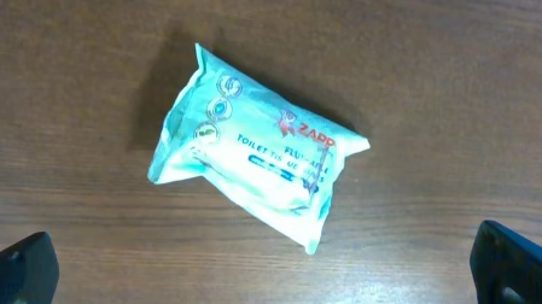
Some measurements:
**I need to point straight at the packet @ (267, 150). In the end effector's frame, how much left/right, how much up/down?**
8 mm right, 44 mm down

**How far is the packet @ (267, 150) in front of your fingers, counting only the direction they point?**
~120 mm

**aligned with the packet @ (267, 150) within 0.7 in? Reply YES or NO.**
NO

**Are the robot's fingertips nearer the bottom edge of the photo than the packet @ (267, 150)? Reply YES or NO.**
YES

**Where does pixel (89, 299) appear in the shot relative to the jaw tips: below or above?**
below

